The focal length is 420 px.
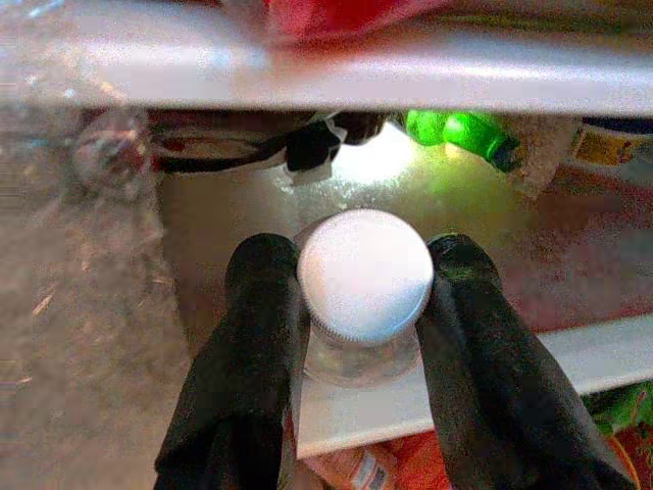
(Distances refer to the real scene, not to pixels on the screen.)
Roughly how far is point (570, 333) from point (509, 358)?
0.21 m

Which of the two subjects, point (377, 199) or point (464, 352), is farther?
point (377, 199)

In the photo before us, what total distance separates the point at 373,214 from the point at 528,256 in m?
0.25

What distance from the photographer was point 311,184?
34.7 cm

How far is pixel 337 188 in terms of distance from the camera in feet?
1.16

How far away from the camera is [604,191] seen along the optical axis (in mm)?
384

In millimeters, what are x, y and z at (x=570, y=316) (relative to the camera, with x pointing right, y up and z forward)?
(150, -49, 256)

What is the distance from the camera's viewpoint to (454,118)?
1.284 feet

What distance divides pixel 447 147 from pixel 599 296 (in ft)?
0.67

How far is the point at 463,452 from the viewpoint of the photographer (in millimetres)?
66

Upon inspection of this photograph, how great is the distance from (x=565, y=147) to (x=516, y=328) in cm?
37.6

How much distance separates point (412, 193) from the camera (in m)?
0.36

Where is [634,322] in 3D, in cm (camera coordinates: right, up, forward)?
(17.7, -4.9, 23.9)

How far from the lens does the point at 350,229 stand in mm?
90

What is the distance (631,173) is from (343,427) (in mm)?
416

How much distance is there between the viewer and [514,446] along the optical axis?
55mm

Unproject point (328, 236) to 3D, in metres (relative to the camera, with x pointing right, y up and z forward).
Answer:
(0.000, 0.000, 0.089)

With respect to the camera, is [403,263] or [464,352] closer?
[464,352]

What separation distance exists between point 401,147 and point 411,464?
0.922 feet

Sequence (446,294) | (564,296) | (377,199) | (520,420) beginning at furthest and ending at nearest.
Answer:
1. (377,199)
2. (564,296)
3. (446,294)
4. (520,420)

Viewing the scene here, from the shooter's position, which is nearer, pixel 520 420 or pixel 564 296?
pixel 520 420

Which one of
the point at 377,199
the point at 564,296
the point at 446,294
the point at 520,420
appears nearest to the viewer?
the point at 520,420

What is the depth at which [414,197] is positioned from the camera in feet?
1.17
